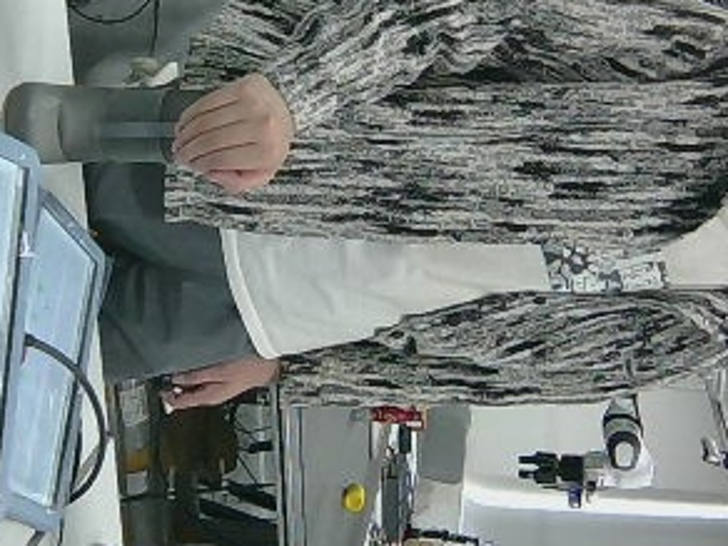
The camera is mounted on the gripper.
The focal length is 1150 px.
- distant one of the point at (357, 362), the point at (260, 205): The point at (357, 362)
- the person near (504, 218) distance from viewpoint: 1.086 m
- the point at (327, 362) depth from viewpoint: 1.293 m
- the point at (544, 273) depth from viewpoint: 1.119 m
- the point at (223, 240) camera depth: 1.209 m
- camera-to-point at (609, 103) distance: 1.072 m
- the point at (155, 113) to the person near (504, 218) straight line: 0.341 m
